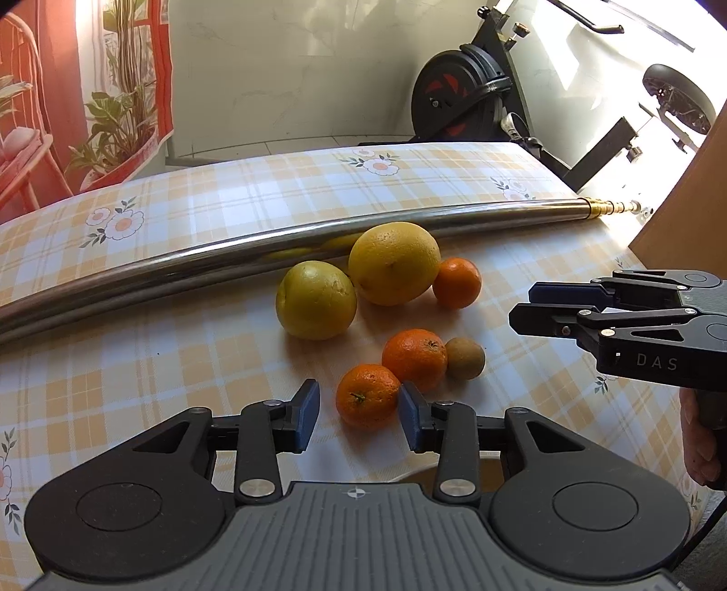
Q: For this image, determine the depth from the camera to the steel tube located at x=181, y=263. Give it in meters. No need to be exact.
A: 0.19 meters.
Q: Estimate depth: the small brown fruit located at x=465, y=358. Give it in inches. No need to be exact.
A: 8 inches.
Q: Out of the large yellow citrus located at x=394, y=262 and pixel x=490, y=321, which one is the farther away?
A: Pixel x=490, y=321.
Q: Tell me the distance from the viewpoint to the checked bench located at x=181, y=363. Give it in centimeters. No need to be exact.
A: 18 centimeters.
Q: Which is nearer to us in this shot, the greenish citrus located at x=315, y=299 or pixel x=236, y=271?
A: The greenish citrus located at x=315, y=299.
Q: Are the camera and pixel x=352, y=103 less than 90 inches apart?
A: Yes.
